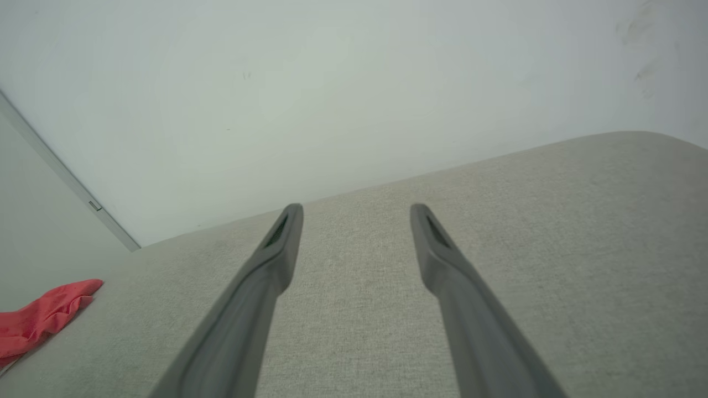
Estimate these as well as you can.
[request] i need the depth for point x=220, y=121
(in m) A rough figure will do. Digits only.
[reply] 0.63
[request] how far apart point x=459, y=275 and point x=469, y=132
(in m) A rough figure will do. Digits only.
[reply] 0.57
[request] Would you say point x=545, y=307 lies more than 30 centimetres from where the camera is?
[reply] No.
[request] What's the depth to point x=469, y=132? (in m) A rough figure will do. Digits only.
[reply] 0.57
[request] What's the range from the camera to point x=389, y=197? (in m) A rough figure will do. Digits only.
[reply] 0.42
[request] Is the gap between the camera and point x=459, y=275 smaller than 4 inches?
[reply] Yes.
